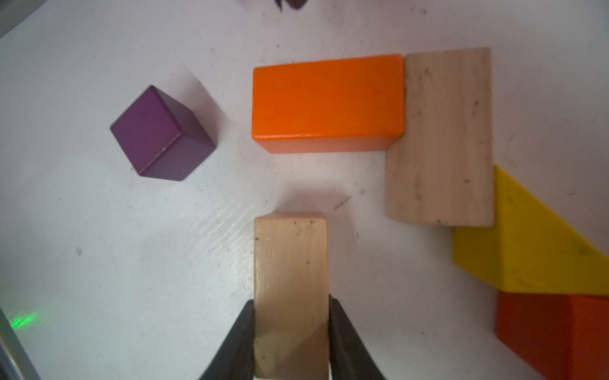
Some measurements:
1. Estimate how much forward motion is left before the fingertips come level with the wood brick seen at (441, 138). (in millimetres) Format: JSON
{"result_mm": 16}
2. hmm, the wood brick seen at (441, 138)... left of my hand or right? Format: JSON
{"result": "right"}
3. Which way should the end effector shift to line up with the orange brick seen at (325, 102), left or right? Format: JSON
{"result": "right"}
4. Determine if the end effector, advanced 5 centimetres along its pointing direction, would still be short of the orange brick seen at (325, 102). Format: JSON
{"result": false}
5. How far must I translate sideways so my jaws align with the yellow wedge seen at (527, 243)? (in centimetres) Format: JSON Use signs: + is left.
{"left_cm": -7.9}
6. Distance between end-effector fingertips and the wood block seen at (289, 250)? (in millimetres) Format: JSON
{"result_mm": 34}
